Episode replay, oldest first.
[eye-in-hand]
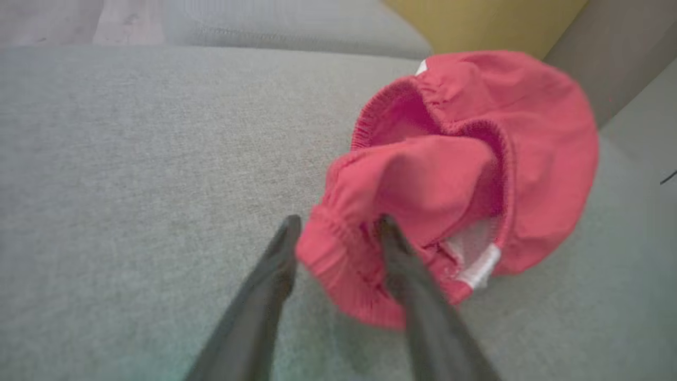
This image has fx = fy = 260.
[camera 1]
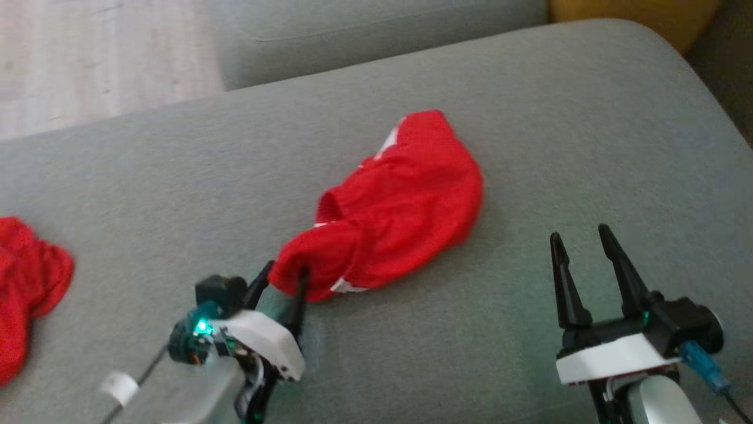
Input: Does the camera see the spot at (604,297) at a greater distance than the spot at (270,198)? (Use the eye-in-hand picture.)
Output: Yes.
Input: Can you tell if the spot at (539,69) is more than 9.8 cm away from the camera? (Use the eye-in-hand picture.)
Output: Yes.
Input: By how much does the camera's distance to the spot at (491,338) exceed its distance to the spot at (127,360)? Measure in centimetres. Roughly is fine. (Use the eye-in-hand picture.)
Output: 5
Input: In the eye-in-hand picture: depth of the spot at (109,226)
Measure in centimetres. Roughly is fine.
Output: 11
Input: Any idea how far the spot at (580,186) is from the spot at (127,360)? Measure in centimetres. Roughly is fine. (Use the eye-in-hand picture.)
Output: 25
